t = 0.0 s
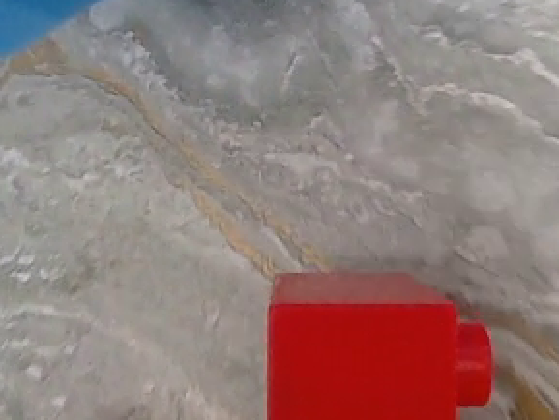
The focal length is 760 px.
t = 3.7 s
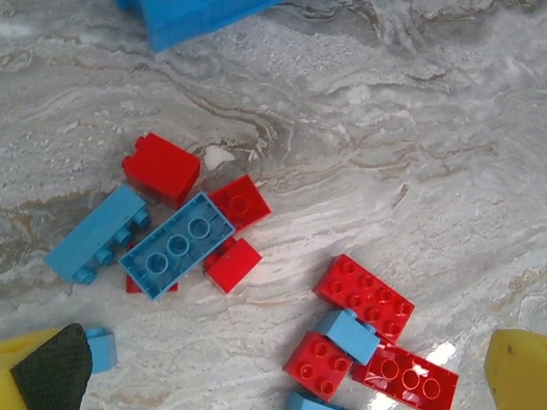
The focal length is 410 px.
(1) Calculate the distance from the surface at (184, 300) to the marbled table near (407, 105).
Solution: Looks like 24.4 cm.
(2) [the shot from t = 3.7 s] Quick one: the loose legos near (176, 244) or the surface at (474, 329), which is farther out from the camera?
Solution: The more distant is the surface at (474, 329).
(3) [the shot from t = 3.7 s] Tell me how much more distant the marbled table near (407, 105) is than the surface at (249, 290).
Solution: By about 6.6 cm.
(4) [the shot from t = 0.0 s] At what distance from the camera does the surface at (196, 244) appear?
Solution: Looks like 12.8 cm.
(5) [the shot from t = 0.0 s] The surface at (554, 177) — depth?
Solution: I'd estimate 11.0 cm.
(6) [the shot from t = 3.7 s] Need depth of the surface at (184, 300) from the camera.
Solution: I'd say 27.4 cm.
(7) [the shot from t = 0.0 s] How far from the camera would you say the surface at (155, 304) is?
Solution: The surface at (155, 304) sits about 13.1 cm away.
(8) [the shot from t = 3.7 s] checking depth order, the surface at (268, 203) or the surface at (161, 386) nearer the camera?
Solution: Pretty sure it's the surface at (161, 386).
